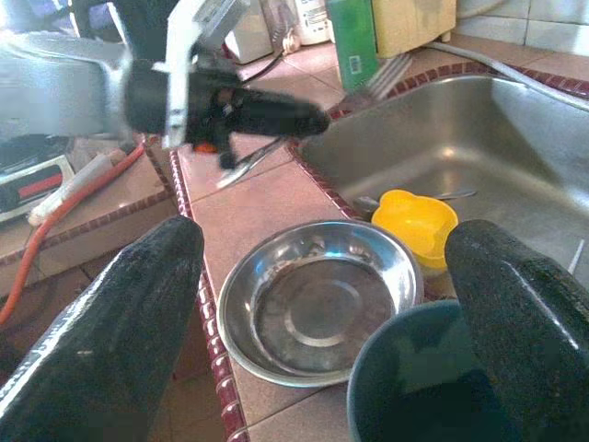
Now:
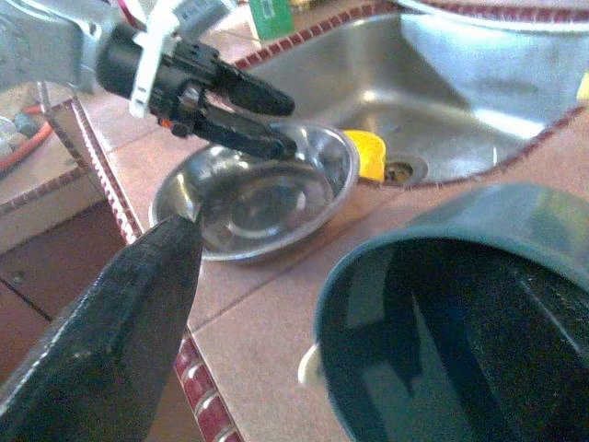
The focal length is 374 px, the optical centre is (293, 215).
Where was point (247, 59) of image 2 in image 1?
[330, 114]
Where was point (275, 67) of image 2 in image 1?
[355, 121]
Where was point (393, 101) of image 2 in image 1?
[474, 161]
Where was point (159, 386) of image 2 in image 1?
on the gripper
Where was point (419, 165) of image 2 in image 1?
hidden
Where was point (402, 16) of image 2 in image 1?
[494, 79]
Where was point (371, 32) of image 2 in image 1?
[458, 90]
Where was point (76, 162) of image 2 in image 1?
[164, 186]
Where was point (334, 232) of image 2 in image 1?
hidden
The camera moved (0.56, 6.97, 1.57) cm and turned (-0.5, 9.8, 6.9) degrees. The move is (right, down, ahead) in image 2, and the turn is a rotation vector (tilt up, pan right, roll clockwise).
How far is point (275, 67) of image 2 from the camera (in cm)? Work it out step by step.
Same point in image 1: (355, 121)
Lens distortion: small
Corrected for the turn = (355, 121) rotated by (0.5, -9.8, -6.9) degrees = (279, 116)
Parallax in y = 116 - 67 = 49 px
Pixels from centre = 116 - 215 = -99 px
Depth = (focal length × move down - pixels from centre × move ahead) / parallax = (374 × 6.97 - (-99) × 1.57) / 49 = (2606.78 - (-155.43)) / 49 = 2762.21 / 49 = 56.4 cm
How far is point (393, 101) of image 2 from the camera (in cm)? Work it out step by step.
Same point in image 1: (474, 161)
Lens distortion: small
Corrected for the turn = (474, 161) rotated by (0.5, -9.8, -6.9) degrees = (393, 145)
Parallax in y = 145 - 101 = 44 px
Pixels from centre = 145 - 215 = -70 px
Depth = (focal length × move down - pixels from centre × move ahead) / parallax = (374 × 6.97 - (-70) × 1.57) / 44 = (2606.78 - (-109.9)) / 44 = 2716.68 / 44 = 61.7 cm
